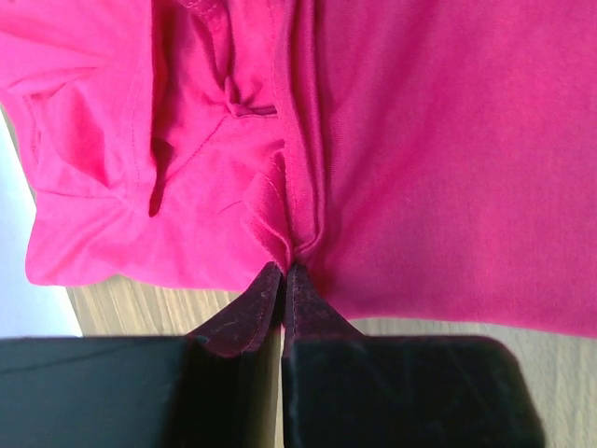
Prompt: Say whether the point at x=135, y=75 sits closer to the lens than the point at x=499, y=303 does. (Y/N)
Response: N

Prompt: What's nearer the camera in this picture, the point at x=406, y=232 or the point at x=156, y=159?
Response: Of the point at x=406, y=232 and the point at x=156, y=159, the one in front from the camera's view is the point at x=406, y=232.

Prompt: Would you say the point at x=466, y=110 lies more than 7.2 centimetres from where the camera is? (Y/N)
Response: Y

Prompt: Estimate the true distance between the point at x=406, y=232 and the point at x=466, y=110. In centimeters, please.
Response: The estimated distance from the point at x=466, y=110 to the point at x=406, y=232 is 4.8 centimetres.

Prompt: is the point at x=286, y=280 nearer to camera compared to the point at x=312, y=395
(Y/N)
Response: N

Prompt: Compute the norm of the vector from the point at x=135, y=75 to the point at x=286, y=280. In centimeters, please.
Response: The point at x=286, y=280 lies at a distance from the point at x=135, y=75 of about 13.1 centimetres.

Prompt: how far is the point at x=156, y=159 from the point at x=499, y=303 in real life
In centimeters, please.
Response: The vector from the point at x=499, y=303 to the point at x=156, y=159 has a length of 17.7 centimetres.

